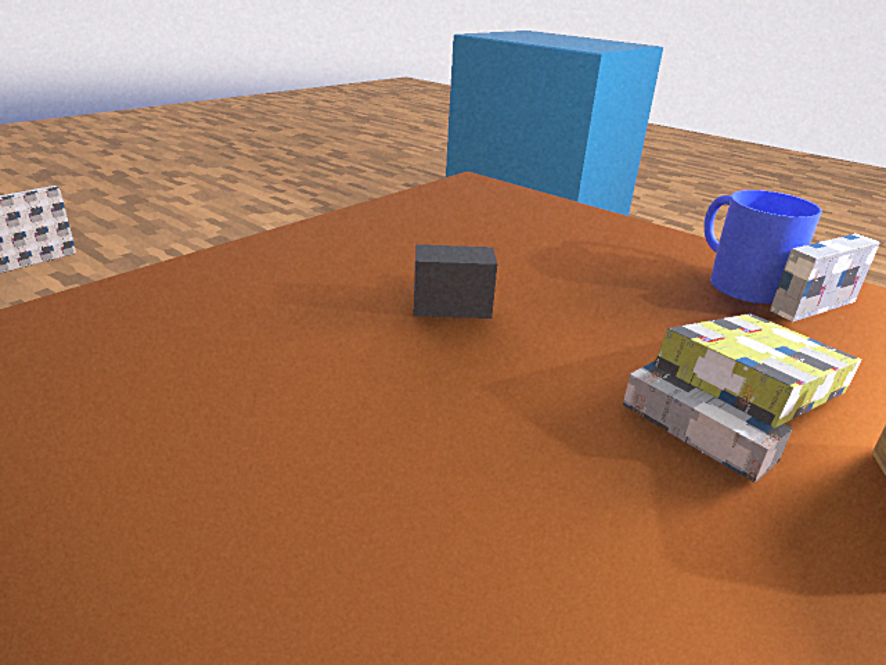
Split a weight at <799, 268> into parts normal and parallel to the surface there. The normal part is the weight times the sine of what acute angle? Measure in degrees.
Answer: 0°
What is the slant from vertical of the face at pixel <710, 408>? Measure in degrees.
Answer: 89°
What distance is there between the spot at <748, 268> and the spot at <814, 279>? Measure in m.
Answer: 0.059 meters
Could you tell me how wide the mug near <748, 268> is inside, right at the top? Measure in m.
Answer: 0.079 meters
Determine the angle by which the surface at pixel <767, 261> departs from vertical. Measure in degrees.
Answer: 1°
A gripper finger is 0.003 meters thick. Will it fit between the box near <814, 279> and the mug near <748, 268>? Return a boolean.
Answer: True
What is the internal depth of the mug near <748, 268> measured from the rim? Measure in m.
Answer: 0.090 meters
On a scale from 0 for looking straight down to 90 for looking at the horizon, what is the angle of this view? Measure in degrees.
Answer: 60°
